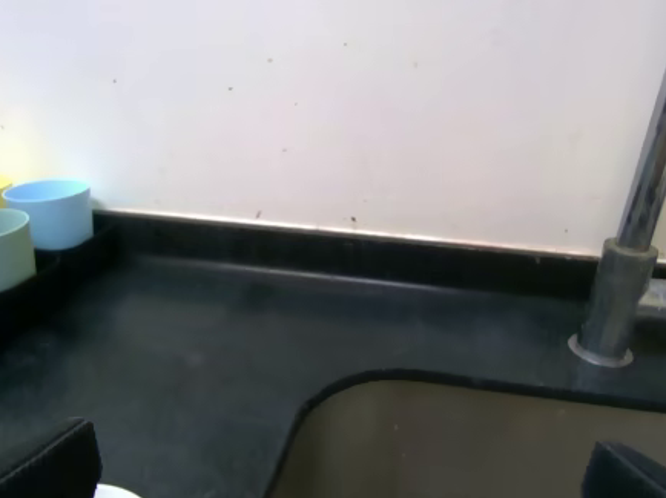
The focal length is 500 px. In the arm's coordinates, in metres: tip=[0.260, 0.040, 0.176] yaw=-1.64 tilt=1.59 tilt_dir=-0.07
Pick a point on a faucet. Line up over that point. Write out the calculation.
Faucet: pixel (631, 298)
Spot straight below the gripper: below the picture
Offset right in the picture ~ 0.212 m
Offset up in the picture ~ 0.258 m
Picture right, in the arm's axes = (cos(yaw), sin(yaw)) = (cos(-1.64), sin(-1.64)) = (-0.069, -0.998)
Picture up, in the arm's axes = (-sin(yaw), cos(yaw)) = (0.998, -0.069)
Move = offset right * picture right + offset up * picture up = 0.212 * (-0.069, -0.998) + 0.258 * (0.998, -0.069) = (0.243, -0.229) m
New position = tip + move = (0.260, 0.040) + (0.243, -0.229) = (0.503, -0.189) m
Length of the move = sqrt(0.243**2 + (-0.229)**2) = 0.334 m
Lined up before the move (within 0.02 m)? 0.334 >= 0.02, so no
